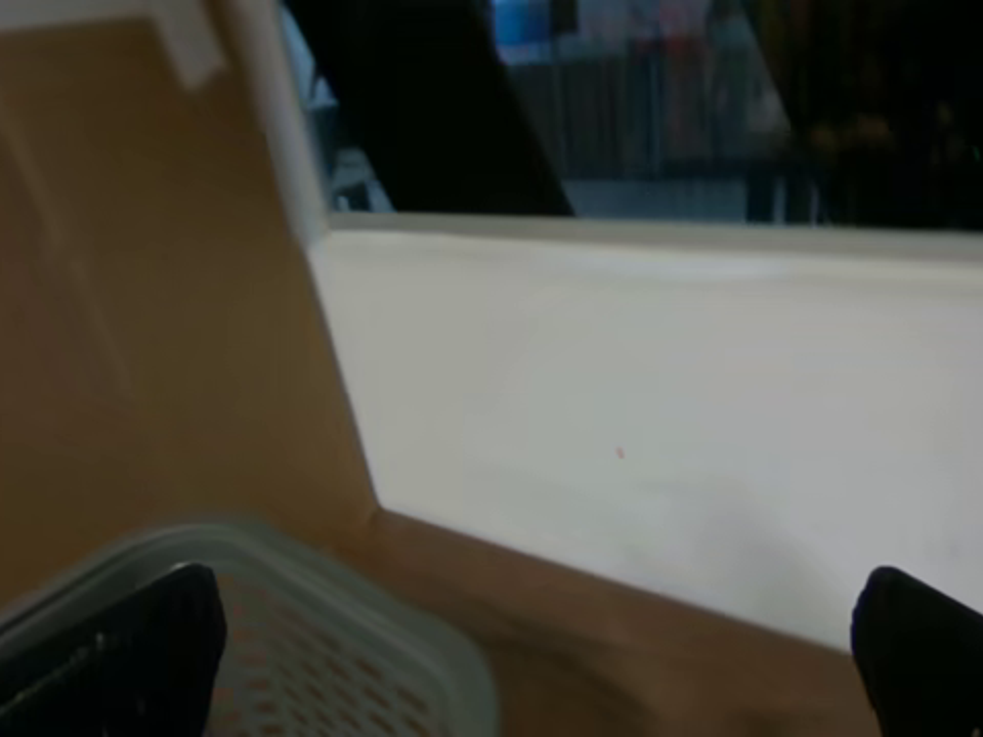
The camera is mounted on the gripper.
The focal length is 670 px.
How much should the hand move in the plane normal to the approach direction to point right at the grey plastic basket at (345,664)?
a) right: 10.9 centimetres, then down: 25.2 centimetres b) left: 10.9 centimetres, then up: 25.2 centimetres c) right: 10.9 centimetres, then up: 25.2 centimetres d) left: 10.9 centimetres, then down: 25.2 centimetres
d)
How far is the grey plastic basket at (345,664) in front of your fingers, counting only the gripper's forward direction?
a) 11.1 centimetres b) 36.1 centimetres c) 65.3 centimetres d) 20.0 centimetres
d)
